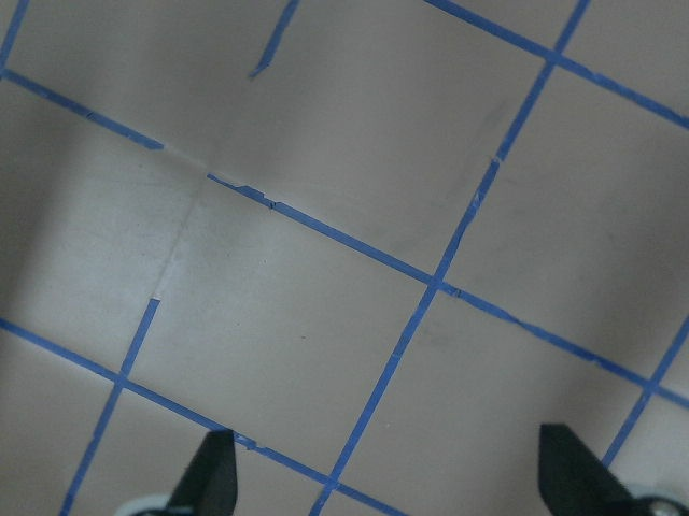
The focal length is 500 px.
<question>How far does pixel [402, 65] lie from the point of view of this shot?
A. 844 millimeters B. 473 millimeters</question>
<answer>B</answer>
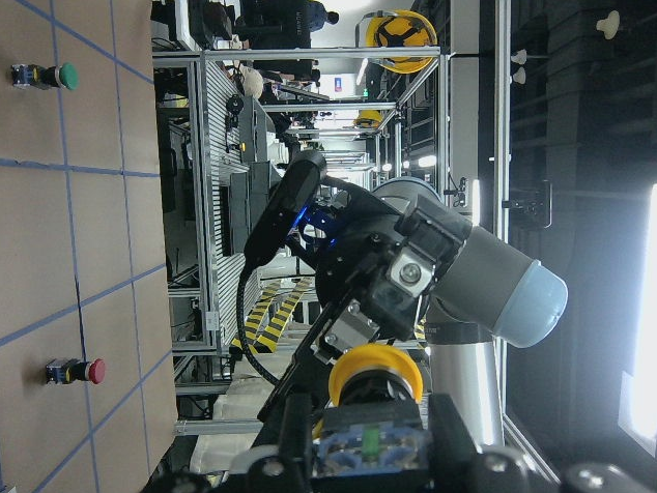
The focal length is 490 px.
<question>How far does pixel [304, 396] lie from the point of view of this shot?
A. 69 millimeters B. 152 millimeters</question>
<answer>B</answer>
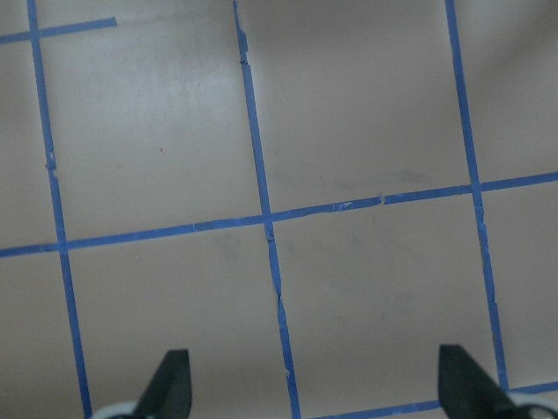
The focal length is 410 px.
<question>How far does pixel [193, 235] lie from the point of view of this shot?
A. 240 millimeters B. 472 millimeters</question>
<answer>B</answer>
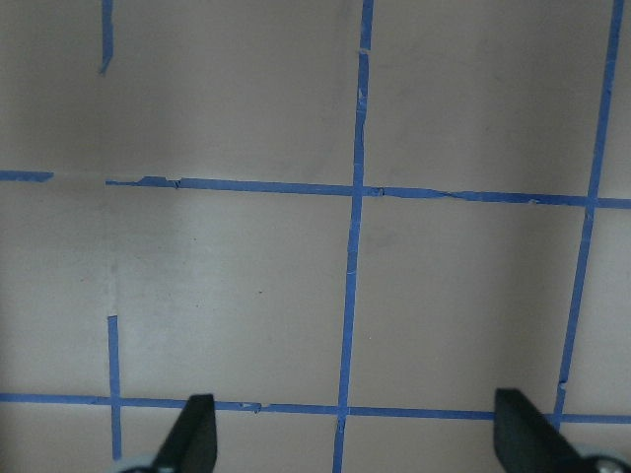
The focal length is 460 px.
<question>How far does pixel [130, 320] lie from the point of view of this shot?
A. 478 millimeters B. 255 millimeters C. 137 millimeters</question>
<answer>A</answer>
